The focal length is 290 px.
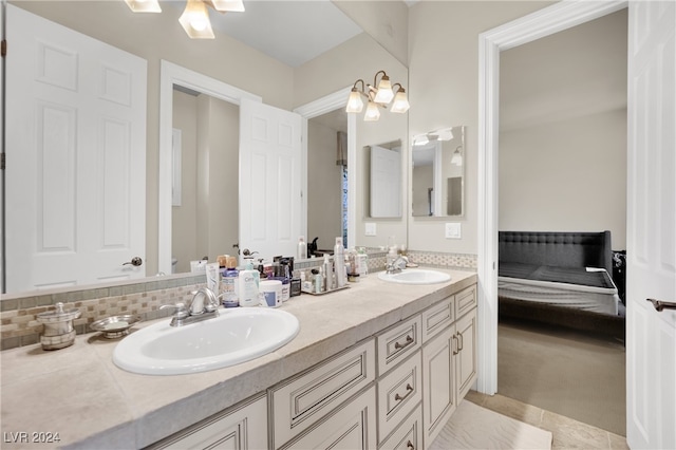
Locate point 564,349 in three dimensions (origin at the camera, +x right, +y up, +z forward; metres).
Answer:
(2.05, -1.12, 2.66)

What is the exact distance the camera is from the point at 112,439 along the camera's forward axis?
0.48 m

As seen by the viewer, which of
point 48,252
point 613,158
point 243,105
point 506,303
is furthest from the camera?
point 613,158

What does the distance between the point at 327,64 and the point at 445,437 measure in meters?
2.21

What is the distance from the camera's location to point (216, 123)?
120cm

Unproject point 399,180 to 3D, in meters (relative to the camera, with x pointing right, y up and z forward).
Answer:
(0.48, 0.35, 2.29)

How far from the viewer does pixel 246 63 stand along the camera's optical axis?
4.28 feet

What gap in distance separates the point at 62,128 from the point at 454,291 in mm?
1766

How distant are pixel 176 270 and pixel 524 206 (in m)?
5.01

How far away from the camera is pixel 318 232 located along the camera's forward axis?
168 cm

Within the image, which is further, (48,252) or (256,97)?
(256,97)

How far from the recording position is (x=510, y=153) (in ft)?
15.5

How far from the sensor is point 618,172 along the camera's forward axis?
389 cm

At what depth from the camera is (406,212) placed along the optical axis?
229 centimetres

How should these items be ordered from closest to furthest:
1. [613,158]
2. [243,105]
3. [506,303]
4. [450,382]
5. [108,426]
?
[108,426]
[243,105]
[450,382]
[506,303]
[613,158]

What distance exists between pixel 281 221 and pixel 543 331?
3.15 meters

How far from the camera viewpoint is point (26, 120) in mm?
792

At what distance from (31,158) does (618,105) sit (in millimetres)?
5486

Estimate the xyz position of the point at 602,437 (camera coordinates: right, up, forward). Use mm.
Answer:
(1418, -1141, 1578)

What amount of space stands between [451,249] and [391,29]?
1.67 metres

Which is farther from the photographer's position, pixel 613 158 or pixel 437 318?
pixel 613 158

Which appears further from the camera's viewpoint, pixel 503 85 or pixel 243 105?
pixel 503 85

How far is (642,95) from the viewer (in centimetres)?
135
